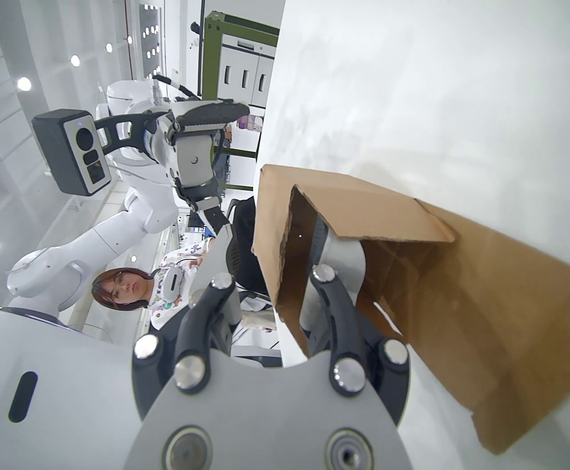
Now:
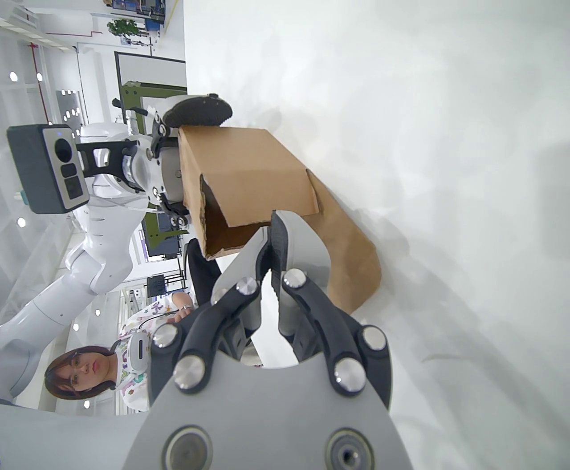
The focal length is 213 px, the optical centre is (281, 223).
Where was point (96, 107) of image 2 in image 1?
[175, 28]
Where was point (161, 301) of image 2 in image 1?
[200, 244]
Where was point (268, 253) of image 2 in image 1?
moved
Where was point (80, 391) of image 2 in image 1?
[119, 304]
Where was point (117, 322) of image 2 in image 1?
[159, 239]
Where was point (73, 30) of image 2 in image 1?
out of view
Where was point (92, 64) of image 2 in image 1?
out of view
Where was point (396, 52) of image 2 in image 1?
out of view
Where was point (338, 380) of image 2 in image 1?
on the gripper
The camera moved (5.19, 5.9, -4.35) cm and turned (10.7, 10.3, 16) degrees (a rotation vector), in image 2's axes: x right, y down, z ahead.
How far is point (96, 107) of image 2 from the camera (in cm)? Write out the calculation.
Same point in image 1: (175, 28)
Lens distortion: too large to triangulate
Depth ≈ 451.0 cm
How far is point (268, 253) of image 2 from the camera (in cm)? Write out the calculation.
Same point in image 1: it moved, so can't triangulate
Depth ≈ 11.1 cm
